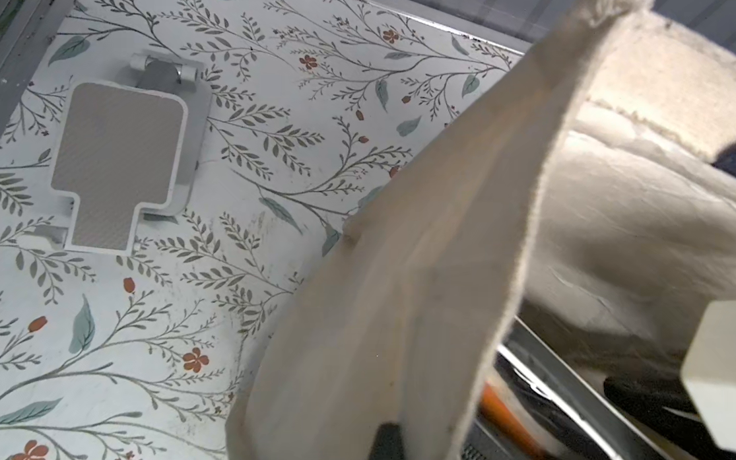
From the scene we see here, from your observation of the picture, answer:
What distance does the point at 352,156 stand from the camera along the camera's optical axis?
387 mm

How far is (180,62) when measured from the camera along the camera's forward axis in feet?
1.23

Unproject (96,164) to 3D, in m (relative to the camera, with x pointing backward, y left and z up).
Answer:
(-0.278, 0.160, 0.038)

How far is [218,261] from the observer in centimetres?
33.2

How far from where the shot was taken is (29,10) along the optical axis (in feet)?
1.20

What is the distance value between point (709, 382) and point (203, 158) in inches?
13.33

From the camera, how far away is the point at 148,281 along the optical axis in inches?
12.49

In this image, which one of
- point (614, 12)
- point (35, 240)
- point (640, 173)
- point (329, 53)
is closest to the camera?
point (614, 12)

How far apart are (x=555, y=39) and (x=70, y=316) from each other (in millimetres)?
322

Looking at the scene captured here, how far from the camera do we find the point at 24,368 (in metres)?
0.29

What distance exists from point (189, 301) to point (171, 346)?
28mm

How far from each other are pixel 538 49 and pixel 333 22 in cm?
38.2

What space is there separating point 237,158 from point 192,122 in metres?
0.04

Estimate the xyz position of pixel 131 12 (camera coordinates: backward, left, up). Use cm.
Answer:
(-38.1, 19.8, 17.3)

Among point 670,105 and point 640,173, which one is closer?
point 670,105

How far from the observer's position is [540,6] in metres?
0.48

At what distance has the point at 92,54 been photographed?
1.181 ft

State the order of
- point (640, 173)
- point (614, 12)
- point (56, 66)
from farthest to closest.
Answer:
point (56, 66)
point (640, 173)
point (614, 12)

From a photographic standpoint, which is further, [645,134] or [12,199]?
[12,199]

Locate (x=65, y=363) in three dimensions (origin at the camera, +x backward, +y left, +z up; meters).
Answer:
(-0.293, 0.181, -0.074)

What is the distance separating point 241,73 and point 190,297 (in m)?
0.18

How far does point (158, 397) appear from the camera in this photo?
29.8 centimetres
